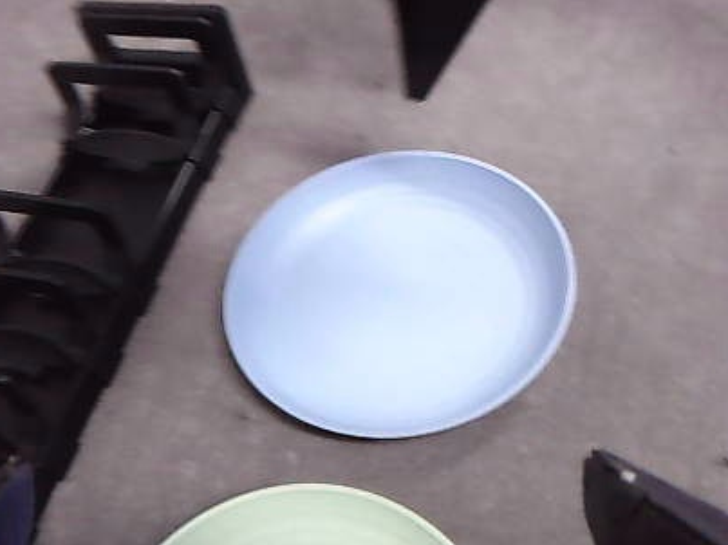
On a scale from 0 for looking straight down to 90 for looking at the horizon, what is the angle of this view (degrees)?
37°
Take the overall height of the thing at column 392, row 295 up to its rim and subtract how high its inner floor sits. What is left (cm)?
1.8 centimeters
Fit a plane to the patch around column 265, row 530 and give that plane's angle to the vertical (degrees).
59°
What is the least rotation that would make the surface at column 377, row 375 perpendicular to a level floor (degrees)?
89°
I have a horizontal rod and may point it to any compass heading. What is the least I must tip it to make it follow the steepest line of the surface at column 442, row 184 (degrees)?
38°
